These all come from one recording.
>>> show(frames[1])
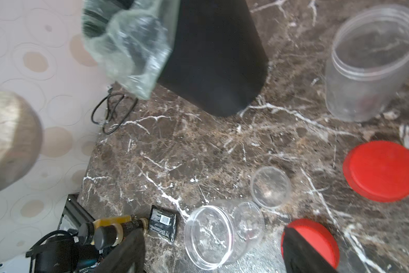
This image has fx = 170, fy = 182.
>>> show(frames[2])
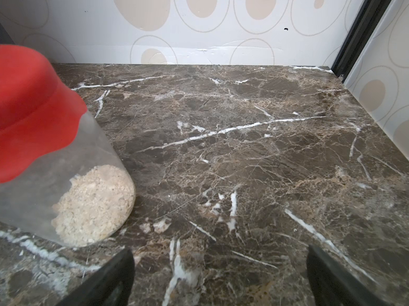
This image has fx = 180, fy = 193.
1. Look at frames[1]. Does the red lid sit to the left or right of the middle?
right
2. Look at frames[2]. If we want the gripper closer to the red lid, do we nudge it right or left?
left
